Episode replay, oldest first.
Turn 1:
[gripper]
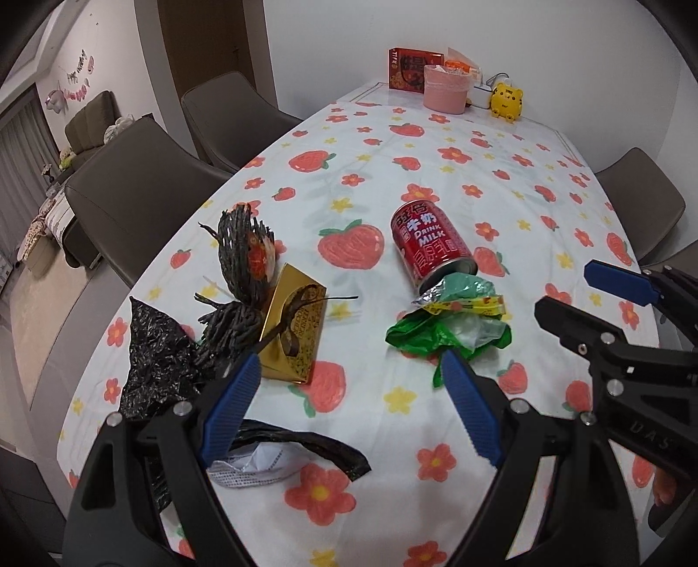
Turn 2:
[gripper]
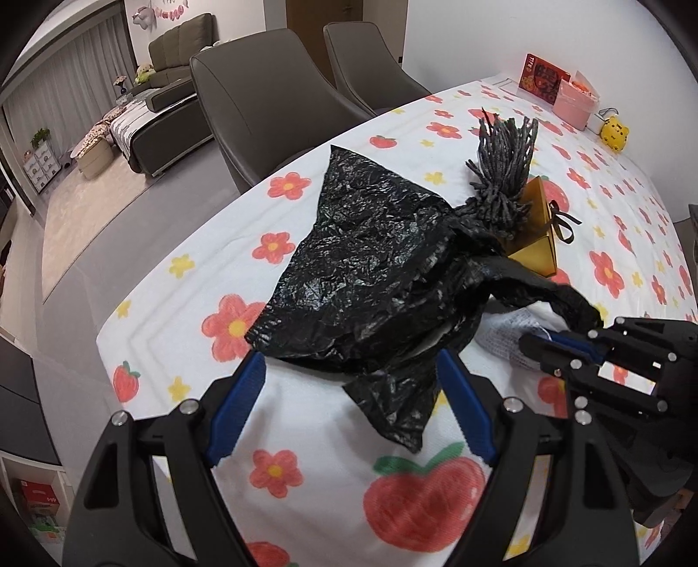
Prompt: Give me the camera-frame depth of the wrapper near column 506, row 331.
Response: 17 cm

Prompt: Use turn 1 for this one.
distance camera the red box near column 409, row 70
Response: 68 cm

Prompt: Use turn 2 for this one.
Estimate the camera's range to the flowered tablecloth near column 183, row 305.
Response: 18 cm

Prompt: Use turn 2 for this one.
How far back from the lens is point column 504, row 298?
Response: 15 cm

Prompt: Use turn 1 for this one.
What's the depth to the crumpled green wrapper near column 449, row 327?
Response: 20 cm

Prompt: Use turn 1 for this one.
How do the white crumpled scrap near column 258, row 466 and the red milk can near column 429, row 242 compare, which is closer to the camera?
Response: the white crumpled scrap

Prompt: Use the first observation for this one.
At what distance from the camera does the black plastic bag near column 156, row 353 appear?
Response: 21 cm

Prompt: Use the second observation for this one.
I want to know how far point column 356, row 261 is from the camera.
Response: 19 cm

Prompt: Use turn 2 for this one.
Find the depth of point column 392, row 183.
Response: 22 cm

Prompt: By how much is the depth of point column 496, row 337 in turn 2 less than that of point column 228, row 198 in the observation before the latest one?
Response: 21 cm

